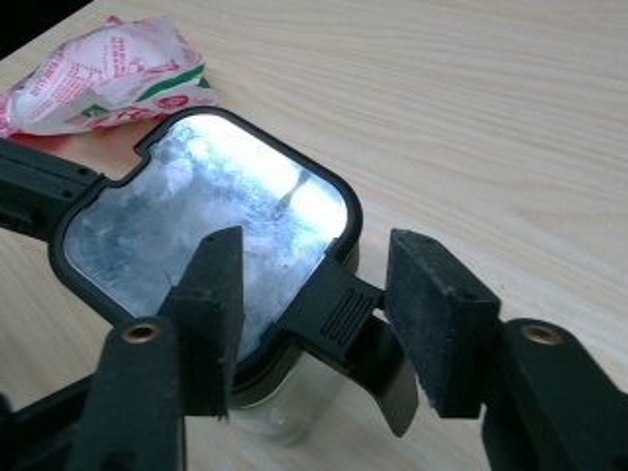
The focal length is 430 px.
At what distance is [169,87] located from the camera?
26.4cm

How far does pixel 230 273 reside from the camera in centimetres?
7.9

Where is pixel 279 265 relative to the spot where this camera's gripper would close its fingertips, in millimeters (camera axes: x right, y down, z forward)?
(-10, 3, 13)

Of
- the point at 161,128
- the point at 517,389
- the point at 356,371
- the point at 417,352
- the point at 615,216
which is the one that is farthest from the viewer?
the point at 615,216

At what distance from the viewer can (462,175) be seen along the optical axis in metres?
0.25

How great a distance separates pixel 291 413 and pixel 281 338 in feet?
0.28

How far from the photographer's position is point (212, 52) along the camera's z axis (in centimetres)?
36.4

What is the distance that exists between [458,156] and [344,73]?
0.11 m

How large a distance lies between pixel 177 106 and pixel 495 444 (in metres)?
0.28

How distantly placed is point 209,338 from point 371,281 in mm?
153

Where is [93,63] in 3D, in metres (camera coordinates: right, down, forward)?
(-0.165, -0.128, 0.305)

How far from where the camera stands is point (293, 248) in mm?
129

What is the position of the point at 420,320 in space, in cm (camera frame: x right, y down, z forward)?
(2.0, 1.6, 8.3)

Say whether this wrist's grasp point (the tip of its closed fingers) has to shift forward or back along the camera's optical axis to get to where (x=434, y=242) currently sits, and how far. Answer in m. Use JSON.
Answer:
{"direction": "back", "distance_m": 0.018}

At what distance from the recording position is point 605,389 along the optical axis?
6.0cm

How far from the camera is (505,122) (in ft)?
0.88

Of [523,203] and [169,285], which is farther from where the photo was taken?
[523,203]

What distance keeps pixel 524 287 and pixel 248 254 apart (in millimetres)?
141

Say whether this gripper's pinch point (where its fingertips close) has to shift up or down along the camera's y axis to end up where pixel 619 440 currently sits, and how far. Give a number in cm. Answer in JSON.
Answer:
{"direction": "down", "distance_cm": 1.7}

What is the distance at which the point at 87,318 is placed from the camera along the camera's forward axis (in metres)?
0.22

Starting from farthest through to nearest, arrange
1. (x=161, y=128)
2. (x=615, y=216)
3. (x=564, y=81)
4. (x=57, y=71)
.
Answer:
(x=57, y=71) > (x=564, y=81) > (x=615, y=216) > (x=161, y=128)

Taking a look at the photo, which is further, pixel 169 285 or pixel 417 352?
pixel 169 285

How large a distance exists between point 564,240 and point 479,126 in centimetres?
8.9

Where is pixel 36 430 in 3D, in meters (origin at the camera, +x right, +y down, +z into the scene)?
(-0.039, 0.028, 0.057)

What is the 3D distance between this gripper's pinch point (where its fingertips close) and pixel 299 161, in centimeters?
4.5

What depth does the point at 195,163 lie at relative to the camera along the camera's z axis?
0.14m

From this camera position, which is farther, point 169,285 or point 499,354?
point 169,285
